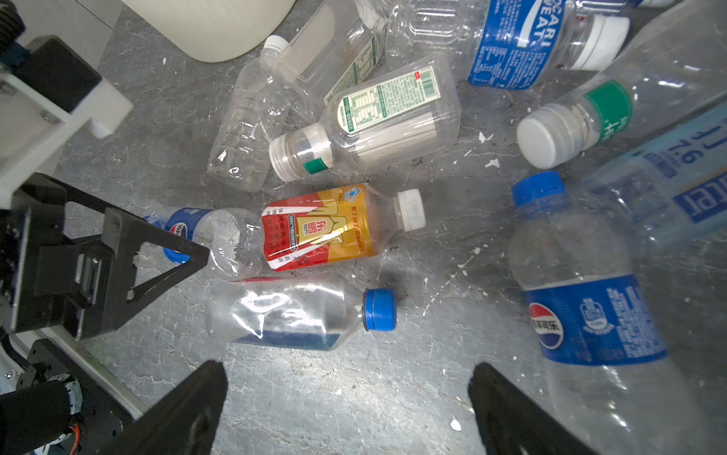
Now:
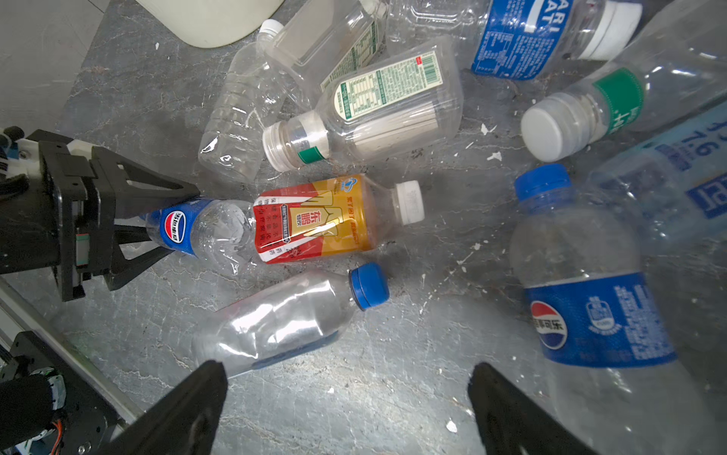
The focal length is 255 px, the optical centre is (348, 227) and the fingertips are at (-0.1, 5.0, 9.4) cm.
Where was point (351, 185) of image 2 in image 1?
[355, 194]
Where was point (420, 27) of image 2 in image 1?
[418, 42]
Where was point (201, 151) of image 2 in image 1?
[210, 164]
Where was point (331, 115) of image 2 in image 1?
[334, 128]
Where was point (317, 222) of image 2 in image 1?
[323, 231]
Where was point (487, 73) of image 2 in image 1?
[483, 84]
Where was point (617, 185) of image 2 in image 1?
[608, 192]
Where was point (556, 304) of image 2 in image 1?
[553, 306]
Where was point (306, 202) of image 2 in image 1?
[312, 212]
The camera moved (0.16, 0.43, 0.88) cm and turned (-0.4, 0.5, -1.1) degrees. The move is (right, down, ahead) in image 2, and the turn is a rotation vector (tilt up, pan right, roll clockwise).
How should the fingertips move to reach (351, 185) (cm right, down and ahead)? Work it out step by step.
Same point in image 1: (355, 194)
Lens distortion: small
Without the rotation = (355, 194) rotated by (0.4, -0.5, 1.1) degrees = (353, 192)
Disparity in y = 192 - 185 = 7 px, too small to triangulate
Depth by eye: about 18.5 cm
Right of the camera: about 0.3 cm
Down from the camera: about -2.9 cm
Offset = (right, down, depth) - fingertips = (0.3, -2.9, 18.5) - (-0.1, 5.0, 9.4) = (0.4, -7.9, 9.1) cm
Between the fingers? no
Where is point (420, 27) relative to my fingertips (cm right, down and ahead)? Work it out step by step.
Same point in image 1: (418, 42)
Lens distortion: small
Without the rotation = (418, 42) rotated by (0.4, -0.5, 1.1) degrees = (420, 41)
Disparity in y = 41 - 27 = 14 px
Pixels from centre = 41 - 227 = -186 px
Depth = (focal length * move down - pixels from centre * move ahead) / disparity = (255 * 0.43 - (-186) * 0.88) / 14 = (109.65 - (-163.68)) / 14 = 273.33 / 14 = 19.5 cm
Right of the camera: about 5.6 cm
Down from the camera: about -14.4 cm
Offset = (right, down, depth) - fingertips = (5.6, -14.4, 19.5) - (-0.1, 5.0, 9.4) = (5.7, -19.4, 10.1) cm
Between the fingers? no
